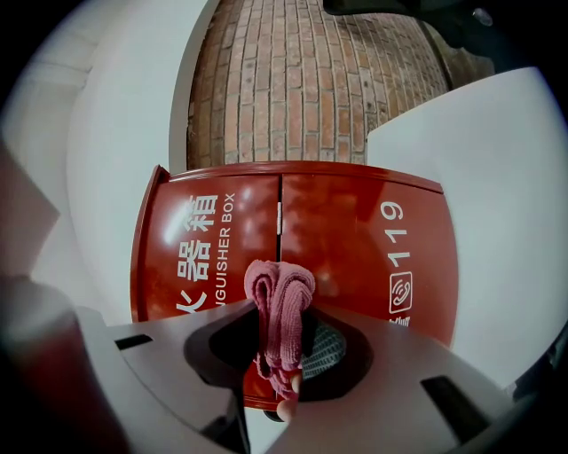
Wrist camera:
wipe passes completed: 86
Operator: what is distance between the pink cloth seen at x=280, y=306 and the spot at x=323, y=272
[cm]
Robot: 6.8 cm
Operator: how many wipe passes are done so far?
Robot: 86 wipe passes
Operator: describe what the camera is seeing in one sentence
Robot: A gripper holds a folded pink cloth against a red fire extinguisher box with white lettering, with white surfaces on both sides and brickwork beyond.
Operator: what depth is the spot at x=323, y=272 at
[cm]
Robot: 13.0 cm
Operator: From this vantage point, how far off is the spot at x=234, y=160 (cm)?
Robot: 45.1 cm
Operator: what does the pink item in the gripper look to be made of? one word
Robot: Fabric
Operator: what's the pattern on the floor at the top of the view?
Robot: It's rows of reddish-brown bricks with visible joints between them.
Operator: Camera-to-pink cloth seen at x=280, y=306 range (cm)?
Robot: 7.9 cm
